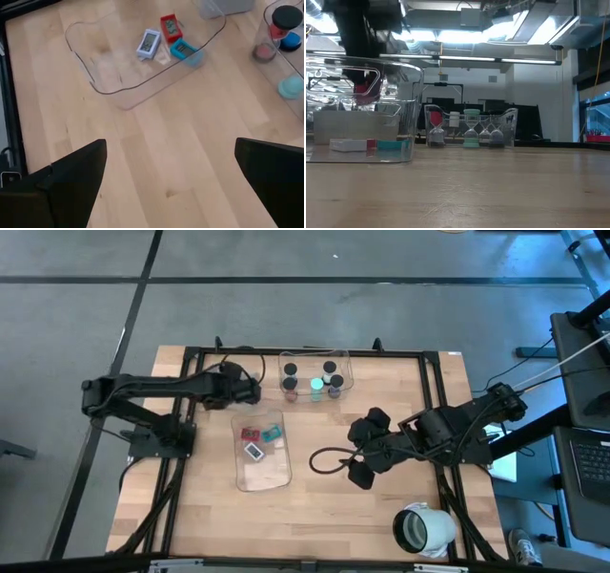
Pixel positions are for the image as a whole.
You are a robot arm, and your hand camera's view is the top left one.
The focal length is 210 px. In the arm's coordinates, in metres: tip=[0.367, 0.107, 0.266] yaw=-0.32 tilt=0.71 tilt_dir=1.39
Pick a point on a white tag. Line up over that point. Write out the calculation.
White tag: pixel (148, 41)
Going straight down, the gripper lands at: (179, 175)
Error right in the picture ≈ -0.055 m
Error up in the picture ≈ 0.282 m
Picture right, in the arm's axes = (cos(yaw), sin(yaw)) = (cos(-0.32), sin(-0.32)) = (0.949, -0.315)
Picture up, in the arm's axes = (-sin(yaw), cos(yaw)) = (0.315, 0.949)
Move = error right * picture right + error up * picture up = -0.055 * (0.949, -0.315) + 0.282 * (0.315, 0.949) = (0.037, 0.285) m
Goal = tip + move = (0.367, 0.107) + (0.037, 0.285) = (0.404, 0.392) m
Distance to move = sqrt(0.037^2 + 0.285^2) = 0.287 m
Lined up before moving (within 0.02 m)? 0.287 >= 0.02, so no
